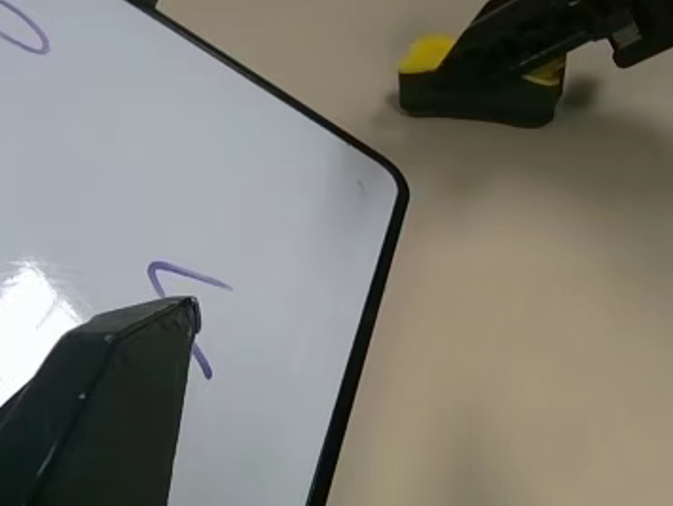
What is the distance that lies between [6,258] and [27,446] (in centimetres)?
11.3

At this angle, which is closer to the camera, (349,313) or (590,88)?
(349,313)

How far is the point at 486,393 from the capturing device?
218mm

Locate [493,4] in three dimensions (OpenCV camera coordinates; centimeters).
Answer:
(6.3, -10.0, 29.6)

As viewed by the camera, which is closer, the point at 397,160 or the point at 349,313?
the point at 349,313

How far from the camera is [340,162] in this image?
259 millimetres

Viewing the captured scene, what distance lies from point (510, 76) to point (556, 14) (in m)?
0.04

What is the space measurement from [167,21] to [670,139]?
0.699 feet

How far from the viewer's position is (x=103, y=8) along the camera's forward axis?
0.775ft

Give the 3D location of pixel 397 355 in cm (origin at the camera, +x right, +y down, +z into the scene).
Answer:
(2.0, 3.3, 23.7)

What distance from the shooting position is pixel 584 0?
0.869 ft

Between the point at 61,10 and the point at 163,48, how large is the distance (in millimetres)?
32

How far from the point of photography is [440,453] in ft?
0.67

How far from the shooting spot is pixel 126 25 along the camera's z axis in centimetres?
23.8

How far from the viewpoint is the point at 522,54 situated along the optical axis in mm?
292

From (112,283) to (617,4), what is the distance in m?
0.20

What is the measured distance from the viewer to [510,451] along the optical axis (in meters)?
0.20

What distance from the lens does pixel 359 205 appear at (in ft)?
0.82

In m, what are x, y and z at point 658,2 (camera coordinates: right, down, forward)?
(0.114, -0.089, 0.256)

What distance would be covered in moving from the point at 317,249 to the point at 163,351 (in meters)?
0.14
